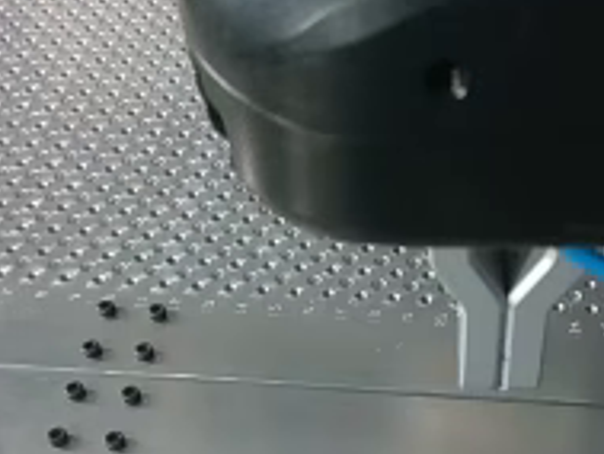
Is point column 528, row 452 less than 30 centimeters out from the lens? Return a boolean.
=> false
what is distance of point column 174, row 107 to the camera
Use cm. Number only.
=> 73.1
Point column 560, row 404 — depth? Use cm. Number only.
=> 51.7
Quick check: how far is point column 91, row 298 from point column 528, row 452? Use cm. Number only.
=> 27.6
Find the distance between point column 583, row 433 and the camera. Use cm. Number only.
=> 50.2
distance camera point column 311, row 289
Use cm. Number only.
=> 59.3
